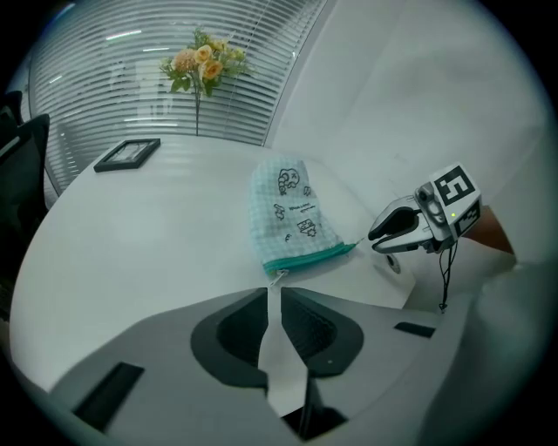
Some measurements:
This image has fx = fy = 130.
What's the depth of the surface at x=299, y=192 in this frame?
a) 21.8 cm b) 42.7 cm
a
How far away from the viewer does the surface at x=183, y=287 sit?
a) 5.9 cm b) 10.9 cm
b
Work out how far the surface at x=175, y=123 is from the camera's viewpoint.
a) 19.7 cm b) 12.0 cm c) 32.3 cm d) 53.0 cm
c
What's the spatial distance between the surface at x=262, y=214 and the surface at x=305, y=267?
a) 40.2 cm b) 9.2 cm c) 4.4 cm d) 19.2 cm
b
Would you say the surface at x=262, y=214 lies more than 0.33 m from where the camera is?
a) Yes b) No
b
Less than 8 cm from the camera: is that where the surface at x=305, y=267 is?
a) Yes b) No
b
